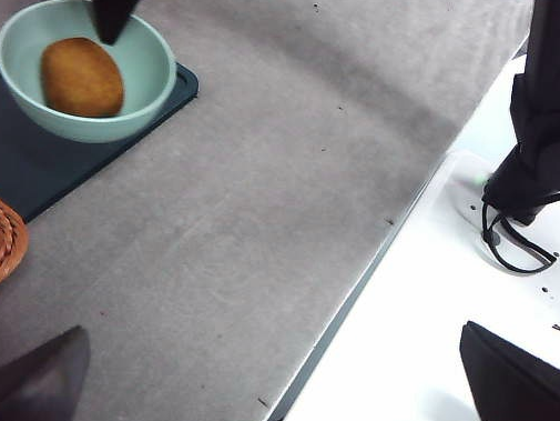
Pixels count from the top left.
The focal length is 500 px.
Question: Ignoring left-right and up-down, how far ahead of the fingers along the gripper's axis is the bowl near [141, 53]?
Answer: about 385mm

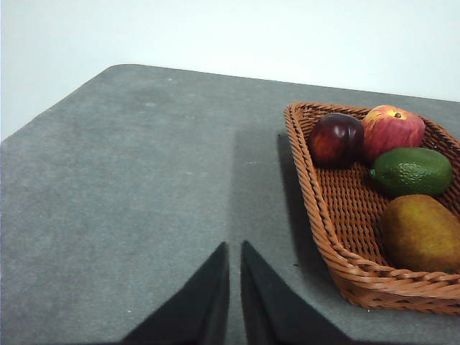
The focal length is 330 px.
Question: Ignoring left-right and up-down, how far ahead of the fingers along the gripper's axis is the green fruit near [405, 170]?
Answer: about 207mm

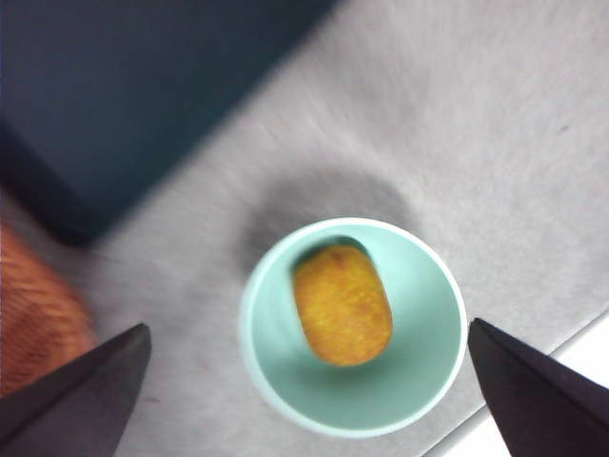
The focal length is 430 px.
Question: Ignoring left-right and up-down, how far ahead of the fingers along the gripper's axis is the orange-brown fruit?
Answer: about 118mm

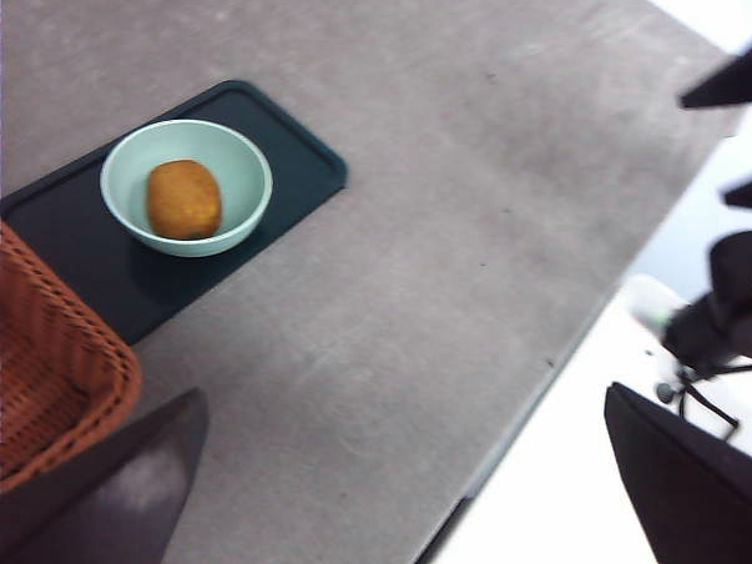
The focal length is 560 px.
Question: Ignoring left-right and up-down, how far ahead of the fingers along the gripper's axis is the bowl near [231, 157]?
Answer: about 384mm

